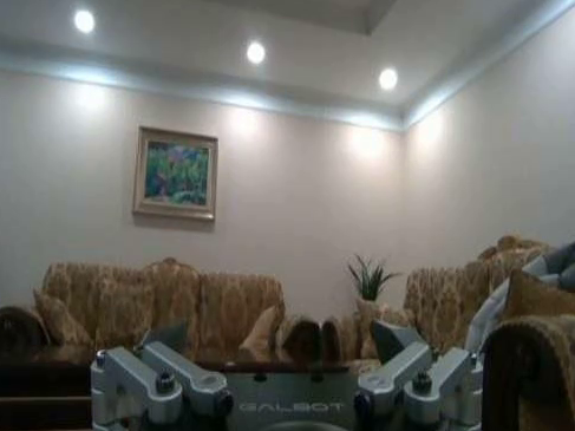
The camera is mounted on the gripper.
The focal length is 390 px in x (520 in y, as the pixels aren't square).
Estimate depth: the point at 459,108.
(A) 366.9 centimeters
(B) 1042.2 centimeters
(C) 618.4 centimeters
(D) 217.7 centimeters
A
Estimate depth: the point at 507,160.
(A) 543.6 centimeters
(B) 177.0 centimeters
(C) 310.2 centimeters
C
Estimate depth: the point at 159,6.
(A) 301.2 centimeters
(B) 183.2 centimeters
A
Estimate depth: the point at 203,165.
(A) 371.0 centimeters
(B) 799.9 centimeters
A
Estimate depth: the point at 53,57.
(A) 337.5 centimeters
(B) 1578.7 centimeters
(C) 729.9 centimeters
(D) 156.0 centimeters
A
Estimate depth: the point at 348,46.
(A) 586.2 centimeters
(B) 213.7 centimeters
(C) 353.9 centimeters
C
